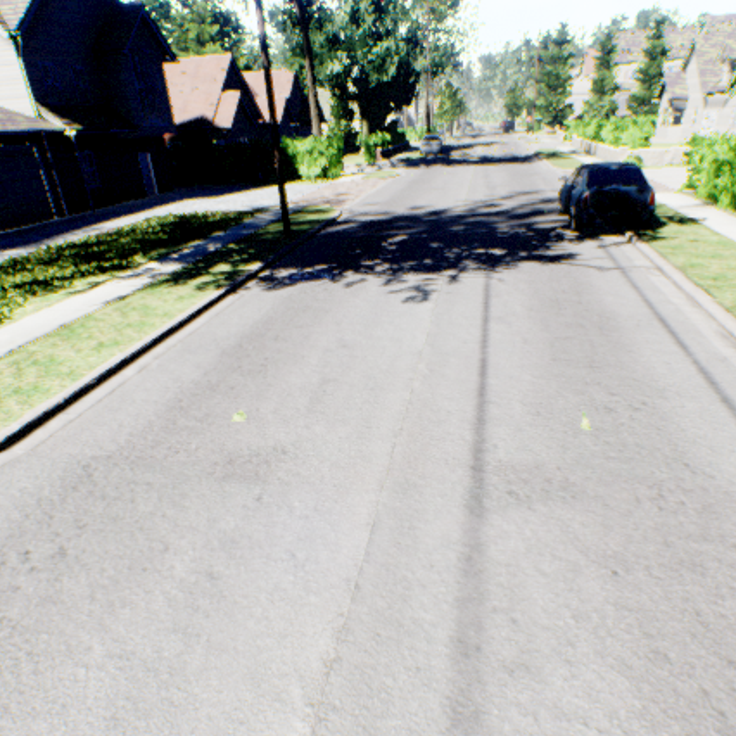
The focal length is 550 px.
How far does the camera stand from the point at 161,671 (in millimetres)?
3349

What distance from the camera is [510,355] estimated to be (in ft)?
25.6

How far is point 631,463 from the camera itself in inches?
204

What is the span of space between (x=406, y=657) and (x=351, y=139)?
66489 mm

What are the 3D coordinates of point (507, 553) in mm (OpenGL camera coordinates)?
(1071, -1444, -4152)

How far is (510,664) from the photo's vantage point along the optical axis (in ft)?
10.6

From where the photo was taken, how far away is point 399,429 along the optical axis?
604 centimetres

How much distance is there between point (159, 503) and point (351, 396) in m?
2.68

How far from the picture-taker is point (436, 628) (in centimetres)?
353

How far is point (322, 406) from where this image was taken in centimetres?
667

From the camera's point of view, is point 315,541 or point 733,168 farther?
point 733,168

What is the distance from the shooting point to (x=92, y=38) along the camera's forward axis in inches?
1100

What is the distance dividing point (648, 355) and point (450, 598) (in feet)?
17.4

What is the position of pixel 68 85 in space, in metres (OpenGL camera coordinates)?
(-13.58, 12.63, -26.26)

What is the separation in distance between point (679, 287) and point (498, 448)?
22.4 feet

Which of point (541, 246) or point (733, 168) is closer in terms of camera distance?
point (541, 246)

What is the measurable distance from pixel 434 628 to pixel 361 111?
190ft

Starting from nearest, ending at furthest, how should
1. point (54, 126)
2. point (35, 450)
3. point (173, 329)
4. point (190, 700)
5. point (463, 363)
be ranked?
point (190, 700)
point (35, 450)
point (463, 363)
point (173, 329)
point (54, 126)

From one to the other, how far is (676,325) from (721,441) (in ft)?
11.7

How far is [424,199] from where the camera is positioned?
77.9ft

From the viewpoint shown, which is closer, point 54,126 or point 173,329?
point 173,329

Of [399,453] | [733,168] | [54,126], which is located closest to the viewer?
[399,453]

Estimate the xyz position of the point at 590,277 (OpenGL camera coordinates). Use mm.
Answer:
(4465, 1775, -11322)
